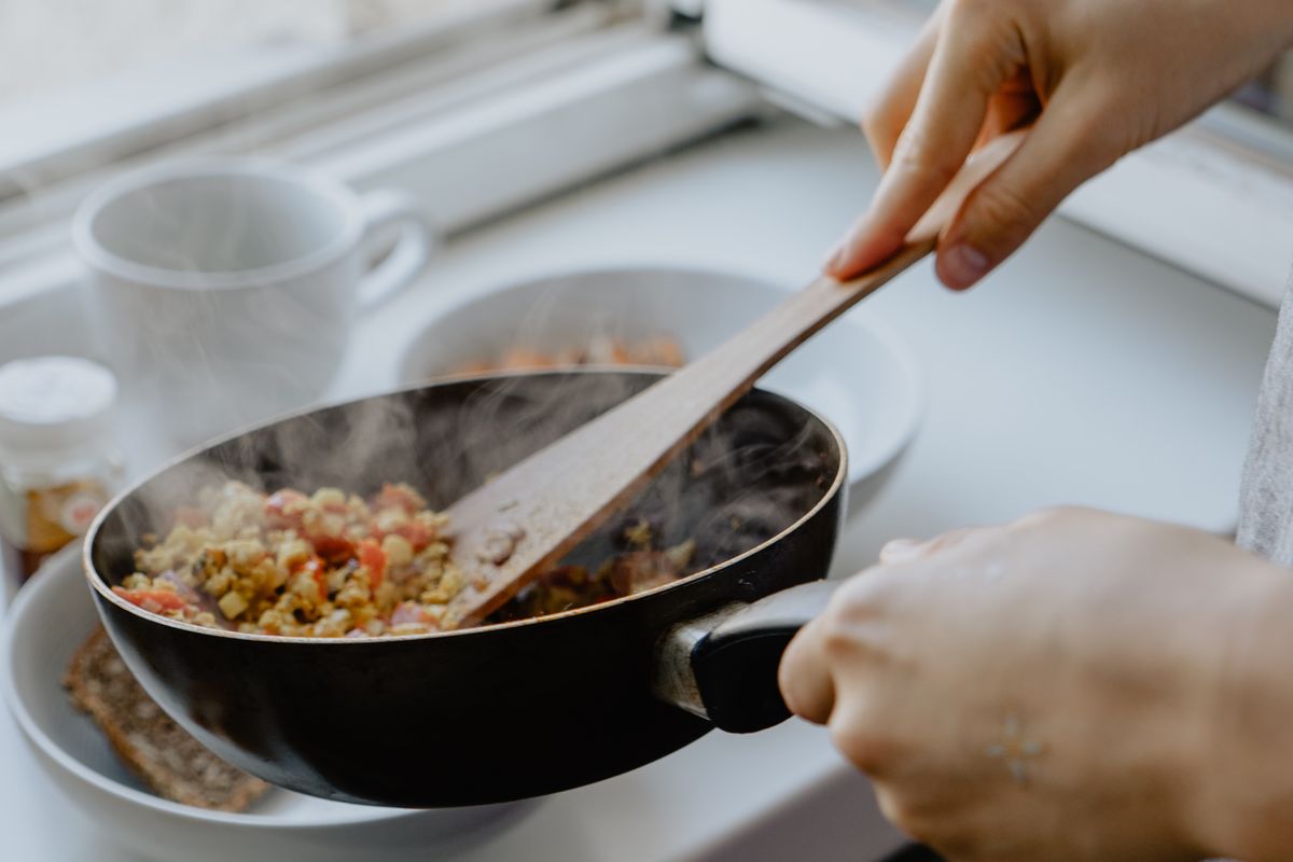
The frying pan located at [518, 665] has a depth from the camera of 53 cm.
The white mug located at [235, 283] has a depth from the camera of 72 cm.
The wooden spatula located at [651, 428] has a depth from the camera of 63 cm.
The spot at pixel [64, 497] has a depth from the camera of 69 cm.
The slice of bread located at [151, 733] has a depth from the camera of 65 cm.
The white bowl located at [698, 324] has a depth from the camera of 83 cm.
